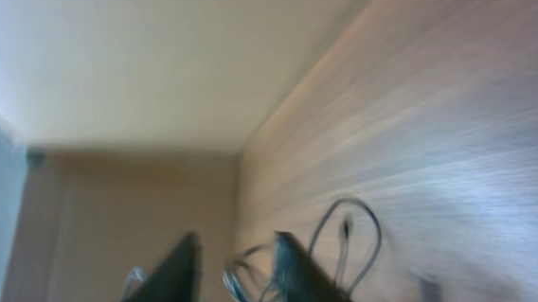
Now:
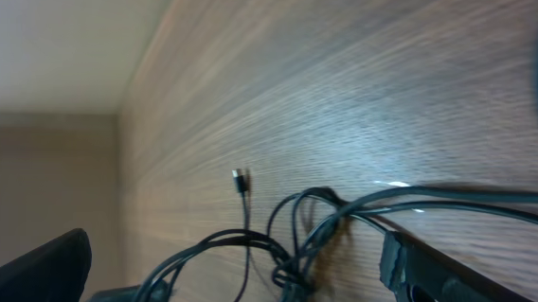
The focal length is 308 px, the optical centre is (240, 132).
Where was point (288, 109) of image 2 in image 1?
[427, 193]
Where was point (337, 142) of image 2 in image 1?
[479, 233]
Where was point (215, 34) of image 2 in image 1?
[351, 112]
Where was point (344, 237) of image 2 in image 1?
out of view
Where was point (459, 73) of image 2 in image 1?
out of view
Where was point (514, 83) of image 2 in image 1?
out of view
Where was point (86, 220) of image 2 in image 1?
[206, 248]
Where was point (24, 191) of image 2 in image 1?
[161, 216]
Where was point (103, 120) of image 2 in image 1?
[226, 161]
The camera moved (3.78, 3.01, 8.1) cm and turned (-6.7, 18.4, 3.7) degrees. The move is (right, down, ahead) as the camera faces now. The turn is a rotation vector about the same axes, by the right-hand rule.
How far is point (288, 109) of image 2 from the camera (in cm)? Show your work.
Match in image 1: (427, 193)
Lens distortion: small
Without the rotation = (427, 193) rotated by (6.7, -18.4, -3.7) degrees = (311, 143)
Shift in y = 143 - 109 = 34 px
Pixels from centre = 143 - 132 = 11 px
Depth = (focal length * move down - pixels from centre * move ahead) / shift = (308 * 3.01 - 11 * 8.1) / 34 = (927.08 - 89.1) / 34 = 837.98 / 34 = 24.6 cm
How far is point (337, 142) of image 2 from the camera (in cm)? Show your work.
Match in image 1: (479, 233)
Lens distortion: small
Without the rotation = (479, 233) rotated by (6.7, -18.4, -3.7) degrees = (348, 172)
Shift in y = 172 - 142 = 30 px
Pixels from centre = 172 - 132 = 40 px
Depth = (focal length * move down - pixels from centre * move ahead) / shift = (308 * 3.01 - 40 * 8.1) / 30 = (927.08 - 324) / 30 = 603.08 / 30 = 20.1 cm
